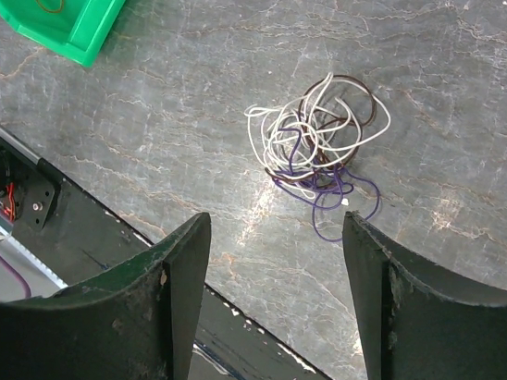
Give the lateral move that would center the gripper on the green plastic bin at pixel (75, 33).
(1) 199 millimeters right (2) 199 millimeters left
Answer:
2
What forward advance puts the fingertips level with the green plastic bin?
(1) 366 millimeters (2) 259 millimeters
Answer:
2
